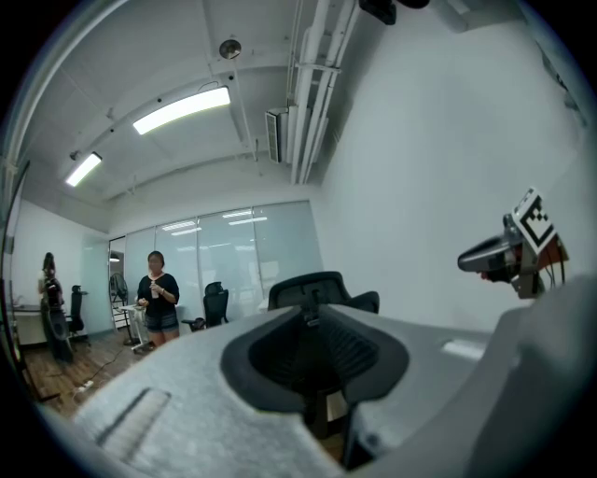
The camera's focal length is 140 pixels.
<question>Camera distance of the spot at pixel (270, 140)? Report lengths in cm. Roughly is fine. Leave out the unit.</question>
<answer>175</answer>
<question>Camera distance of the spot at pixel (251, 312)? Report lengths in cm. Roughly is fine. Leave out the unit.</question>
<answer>208</answer>
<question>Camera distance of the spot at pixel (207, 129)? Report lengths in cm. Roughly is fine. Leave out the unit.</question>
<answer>165</answer>
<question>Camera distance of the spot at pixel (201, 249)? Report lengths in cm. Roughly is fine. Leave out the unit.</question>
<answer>217</answer>
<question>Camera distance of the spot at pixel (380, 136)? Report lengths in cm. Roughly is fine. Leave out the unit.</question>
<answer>99</answer>
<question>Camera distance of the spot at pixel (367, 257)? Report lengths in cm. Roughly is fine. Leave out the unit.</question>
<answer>156</answer>
